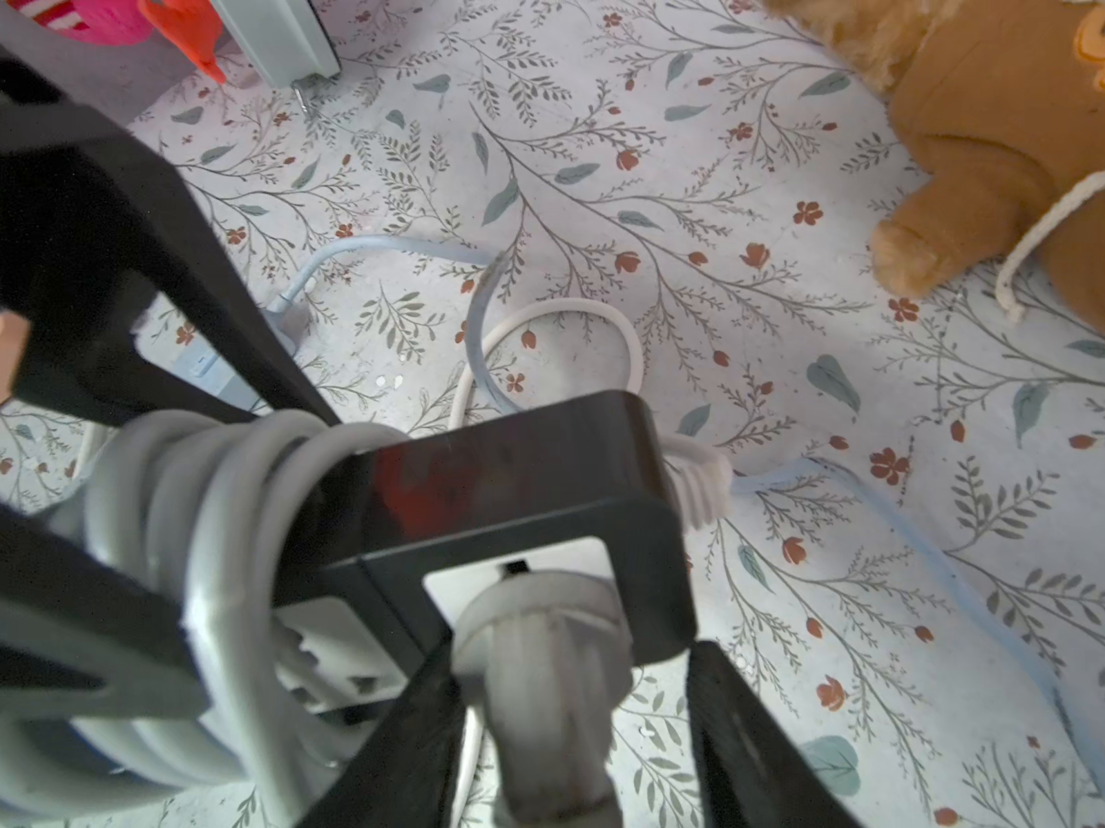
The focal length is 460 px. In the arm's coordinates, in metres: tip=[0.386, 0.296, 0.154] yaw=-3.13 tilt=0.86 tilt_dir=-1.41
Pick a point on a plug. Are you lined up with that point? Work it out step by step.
Plug: at (536, 631)
Spot straight below the gripper: (579, 669)
Gap right in the picture ≈ -0.004 m
Gap up in the picture ≈ 0.008 m
Picture right, in the arm's axes = (cos(yaw), sin(yaw)) = (cos(-3.13), sin(-3.13)) = (-1.000, -0.012)
Picture up, in the arm's axes = (-sin(yaw), cos(yaw)) = (0.012, -1.000)
Move = gap right × picture right + gap up × picture up = -0.004 × (-1.000, -0.012) + 0.008 × (0.012, -1.000) = (0.004, -0.008) m
Target = tip + move = (0.386, 0.296) + (0.004, -0.008) = (0.390, 0.288) m
Length of the move = √(0.004² + (-0.008)²) = 0.009 m
Lined up (within 0.02 m)? 0.009 < 0.02, so yes
